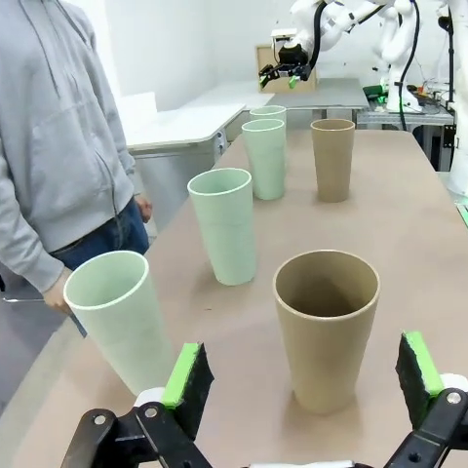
1. Would you say the tan cup is wider than 4 cm?
Yes.
2. How far away does the tan cup sit from the point where this was shot in cm?
24.8 cm.
